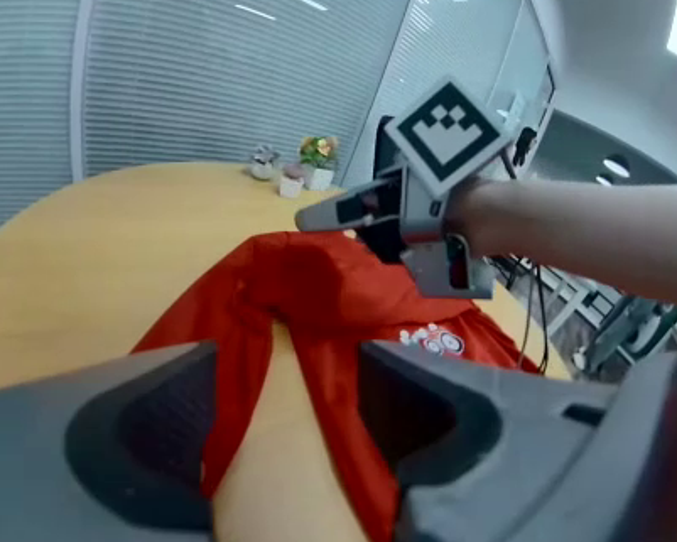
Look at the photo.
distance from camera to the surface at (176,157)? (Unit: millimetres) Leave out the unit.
666
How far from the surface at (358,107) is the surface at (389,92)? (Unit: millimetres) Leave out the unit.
176
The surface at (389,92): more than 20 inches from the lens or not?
Yes
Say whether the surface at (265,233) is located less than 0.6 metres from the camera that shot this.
Yes
